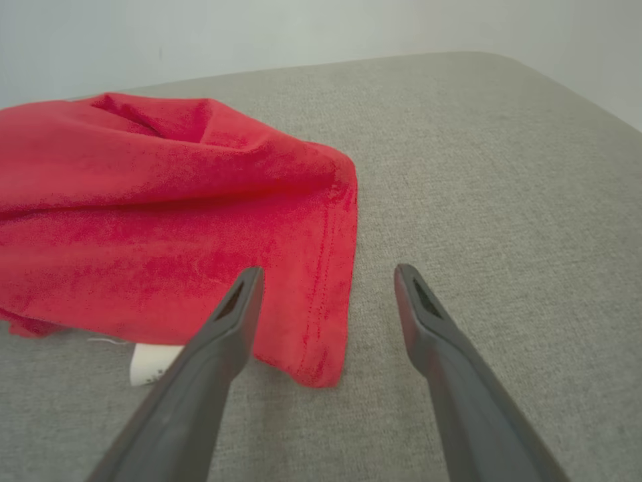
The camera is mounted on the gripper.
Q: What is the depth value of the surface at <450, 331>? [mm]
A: 81 millimetres.
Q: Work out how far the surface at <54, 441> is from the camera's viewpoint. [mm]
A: 128 millimetres.
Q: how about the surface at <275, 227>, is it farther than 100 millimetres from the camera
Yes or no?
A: Yes.
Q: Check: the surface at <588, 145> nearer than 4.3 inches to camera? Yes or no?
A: No.
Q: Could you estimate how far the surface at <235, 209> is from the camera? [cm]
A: 17.1 centimetres.
